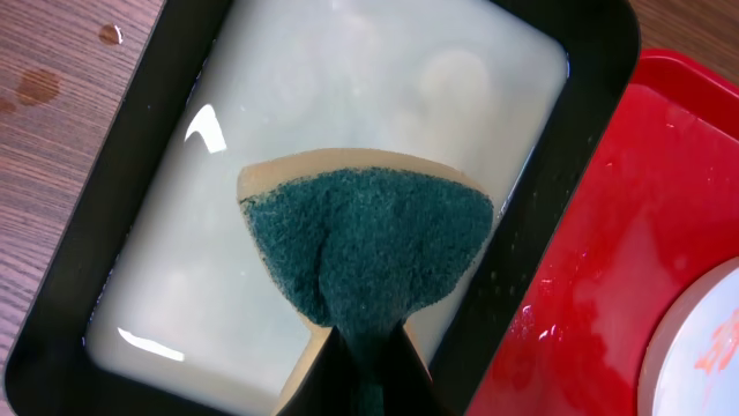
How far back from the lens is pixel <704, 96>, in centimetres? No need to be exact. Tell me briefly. I'd say 20 centimeters.
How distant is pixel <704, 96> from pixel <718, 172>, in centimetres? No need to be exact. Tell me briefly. It comes to 5 centimeters.
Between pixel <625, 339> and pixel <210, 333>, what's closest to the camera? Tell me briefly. Pixel <210, 333> is closer to the camera.
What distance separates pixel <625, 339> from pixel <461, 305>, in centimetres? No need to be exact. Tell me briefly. My estimate is 11 centimeters.
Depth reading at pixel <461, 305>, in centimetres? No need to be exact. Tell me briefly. 20 centimeters or so.
